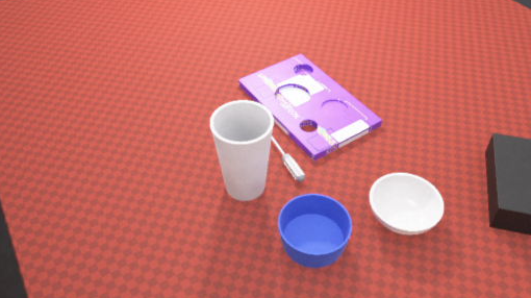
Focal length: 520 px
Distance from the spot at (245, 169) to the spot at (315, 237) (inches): 5
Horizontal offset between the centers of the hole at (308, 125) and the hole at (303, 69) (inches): 5
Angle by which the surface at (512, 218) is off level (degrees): 90
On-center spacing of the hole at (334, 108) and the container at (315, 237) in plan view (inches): 9
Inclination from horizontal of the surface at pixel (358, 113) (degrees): 0
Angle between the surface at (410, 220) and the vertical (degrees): 90
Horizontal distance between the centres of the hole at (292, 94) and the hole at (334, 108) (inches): 3
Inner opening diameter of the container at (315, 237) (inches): 3
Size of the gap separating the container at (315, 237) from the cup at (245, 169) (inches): 2
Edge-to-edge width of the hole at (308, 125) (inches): 1
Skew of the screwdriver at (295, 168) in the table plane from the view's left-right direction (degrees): 63
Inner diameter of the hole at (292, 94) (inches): 2
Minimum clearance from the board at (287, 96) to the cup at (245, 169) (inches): 3
